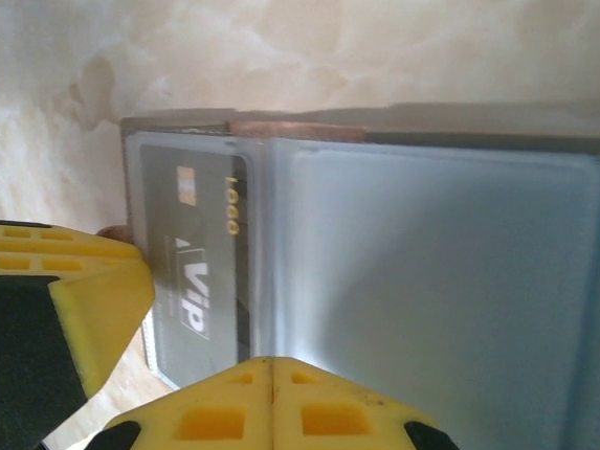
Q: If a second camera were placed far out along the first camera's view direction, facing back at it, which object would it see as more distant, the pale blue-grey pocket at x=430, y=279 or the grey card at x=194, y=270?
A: the pale blue-grey pocket
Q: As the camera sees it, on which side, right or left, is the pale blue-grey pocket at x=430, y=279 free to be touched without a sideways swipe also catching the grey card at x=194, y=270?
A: right
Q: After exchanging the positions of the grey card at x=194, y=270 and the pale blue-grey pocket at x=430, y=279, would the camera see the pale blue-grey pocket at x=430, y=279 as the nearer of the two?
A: no
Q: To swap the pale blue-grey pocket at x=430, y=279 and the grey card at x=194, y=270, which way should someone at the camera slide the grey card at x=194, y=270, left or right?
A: right
